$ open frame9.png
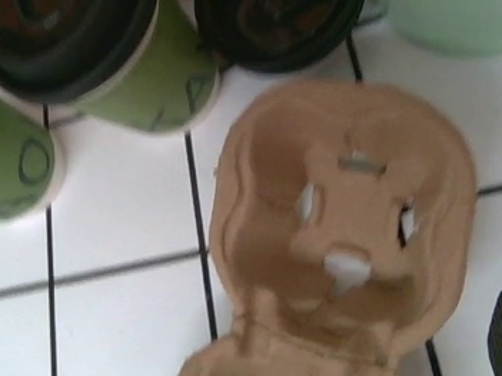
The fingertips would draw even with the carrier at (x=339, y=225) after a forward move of 14.3 cm.
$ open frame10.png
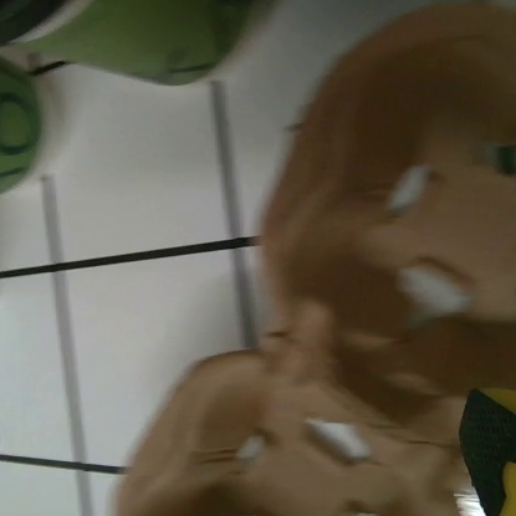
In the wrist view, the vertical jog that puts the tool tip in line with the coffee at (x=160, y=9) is 6.8 cm up.
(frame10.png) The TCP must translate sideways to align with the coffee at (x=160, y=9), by 1.8 cm left.
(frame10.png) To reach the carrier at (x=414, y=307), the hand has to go right.
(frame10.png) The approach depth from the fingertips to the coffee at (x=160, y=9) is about 8.3 cm.
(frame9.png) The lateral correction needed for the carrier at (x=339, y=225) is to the right.
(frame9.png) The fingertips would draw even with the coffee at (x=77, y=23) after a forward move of 14.5 cm.
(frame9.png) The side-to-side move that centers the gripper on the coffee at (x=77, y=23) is 5.1 cm left.
